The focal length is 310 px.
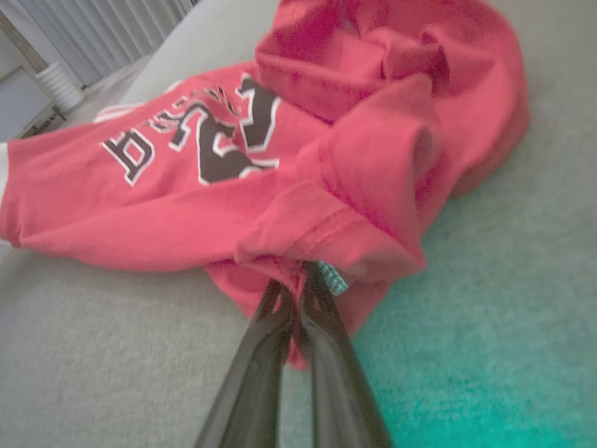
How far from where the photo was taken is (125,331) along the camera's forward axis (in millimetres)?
132

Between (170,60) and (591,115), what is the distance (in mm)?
653

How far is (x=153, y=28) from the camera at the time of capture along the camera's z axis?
317.7 centimetres

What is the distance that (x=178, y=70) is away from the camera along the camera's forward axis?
548mm

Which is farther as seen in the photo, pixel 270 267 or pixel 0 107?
pixel 0 107

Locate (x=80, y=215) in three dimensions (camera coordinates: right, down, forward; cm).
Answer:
(-12.9, -0.5, 17.8)

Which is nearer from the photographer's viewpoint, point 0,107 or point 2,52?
point 0,107

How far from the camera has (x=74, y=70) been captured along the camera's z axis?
11.078ft

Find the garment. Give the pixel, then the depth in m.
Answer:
(206, 200), 0.135 m

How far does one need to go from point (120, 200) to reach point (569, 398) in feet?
0.676

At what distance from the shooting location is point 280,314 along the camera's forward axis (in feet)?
0.262

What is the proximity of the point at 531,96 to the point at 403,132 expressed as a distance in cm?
10.1

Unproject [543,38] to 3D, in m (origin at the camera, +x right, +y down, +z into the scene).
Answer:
(0.132, -0.100, 0.169)

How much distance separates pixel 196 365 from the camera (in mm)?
109

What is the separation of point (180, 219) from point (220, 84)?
0.161m

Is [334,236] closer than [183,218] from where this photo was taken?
Yes

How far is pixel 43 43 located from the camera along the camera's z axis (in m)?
2.943

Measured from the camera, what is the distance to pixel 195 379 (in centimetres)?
10.6
